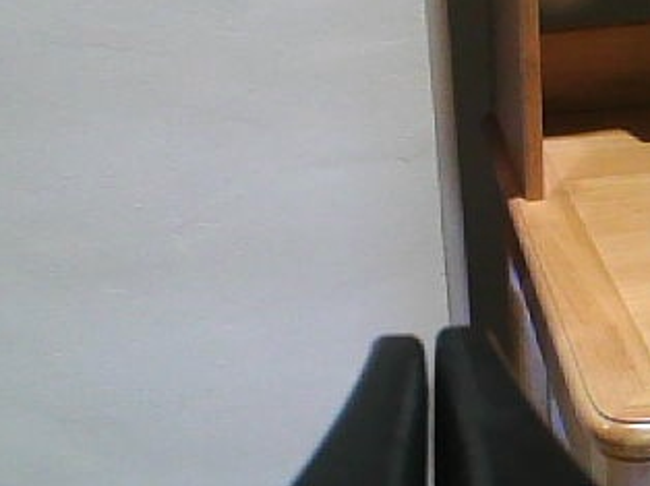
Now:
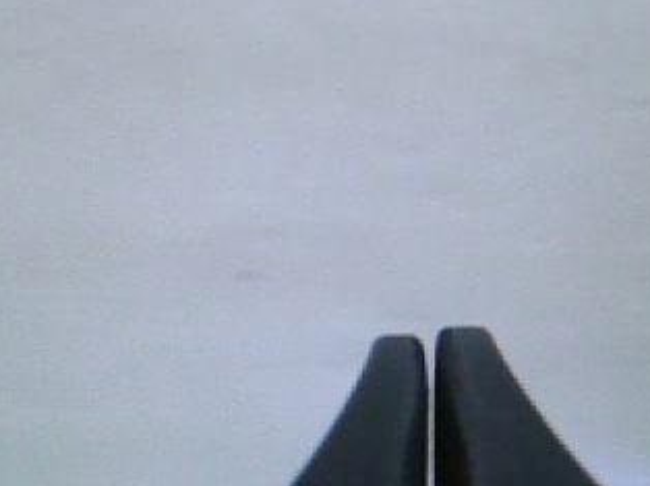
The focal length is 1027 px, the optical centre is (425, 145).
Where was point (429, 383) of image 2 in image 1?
on the gripper
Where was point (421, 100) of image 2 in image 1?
[85, 171]
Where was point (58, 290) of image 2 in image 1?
out of view
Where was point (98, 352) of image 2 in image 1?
out of view
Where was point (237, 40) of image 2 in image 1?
out of view
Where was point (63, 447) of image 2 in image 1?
out of view
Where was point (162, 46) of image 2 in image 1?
out of view
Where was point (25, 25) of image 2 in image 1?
out of view
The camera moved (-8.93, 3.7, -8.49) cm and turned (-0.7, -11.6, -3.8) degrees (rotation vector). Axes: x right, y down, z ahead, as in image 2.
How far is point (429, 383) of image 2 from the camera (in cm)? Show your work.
Match in image 1: it moves with the camera, so can't triangulate
Depth by eye ≈ 10.6 cm
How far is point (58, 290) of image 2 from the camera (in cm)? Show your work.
Match in image 1: out of view, so can't triangulate
Depth by eye ≈ 101.2 cm
